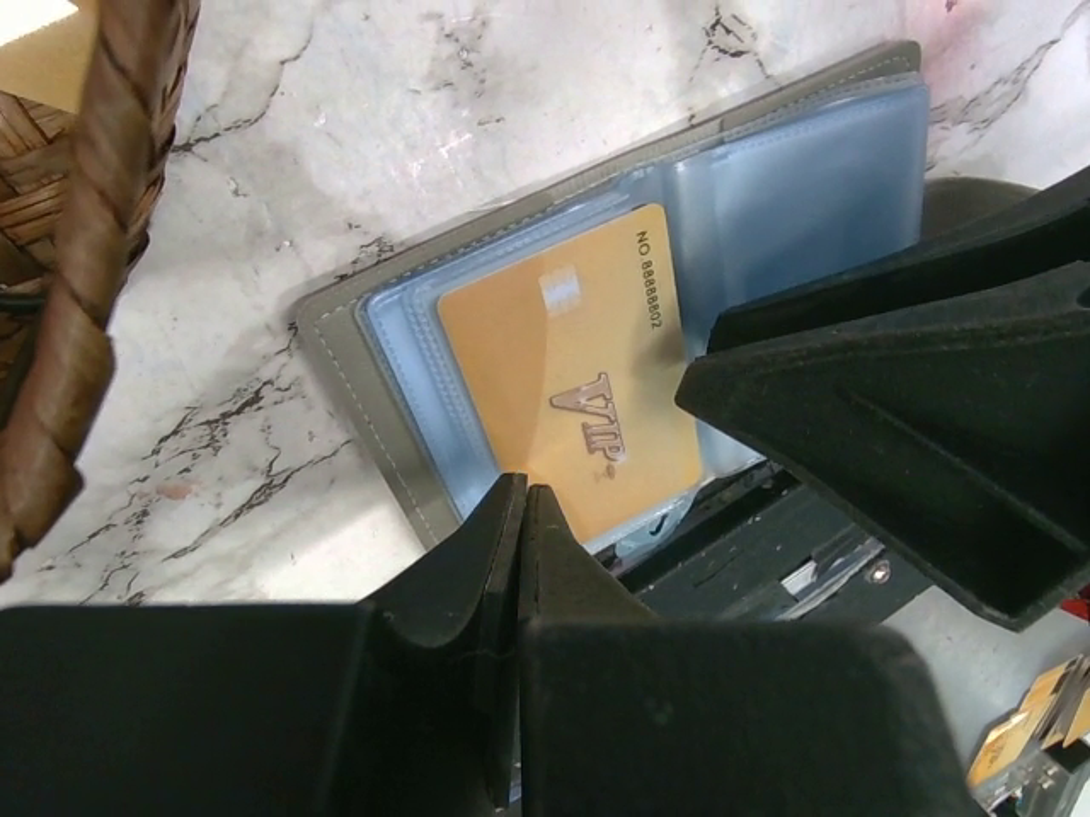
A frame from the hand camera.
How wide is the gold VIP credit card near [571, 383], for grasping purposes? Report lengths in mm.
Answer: The gold VIP credit card near [571, 383]: about 54 millimeters.
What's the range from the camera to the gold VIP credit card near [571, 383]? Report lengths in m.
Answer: Maybe 0.157 meters.
